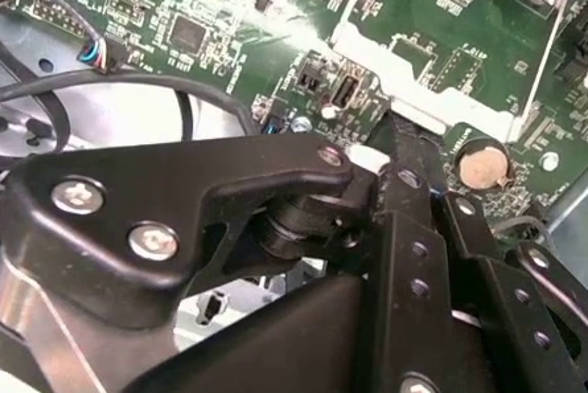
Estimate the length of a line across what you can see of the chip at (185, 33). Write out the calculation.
True span ≈ 1.1 cm
Edge pixels: (173, 29), (202, 40)
Apparent span = √((202 - 173)² + (40 - 29)²) = 31 px
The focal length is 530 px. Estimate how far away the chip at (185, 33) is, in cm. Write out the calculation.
Distance = focal length × true span / apparent span = 530 × 1.1 / 31 = 18.8 cm
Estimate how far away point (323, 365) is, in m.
0.068
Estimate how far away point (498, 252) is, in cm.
11.5
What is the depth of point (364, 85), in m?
0.197
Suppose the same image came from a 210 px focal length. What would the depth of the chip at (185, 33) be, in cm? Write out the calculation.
Distance = focal length × true span / apparent span = 210 × 1.1 / 31 = 7.5 cm
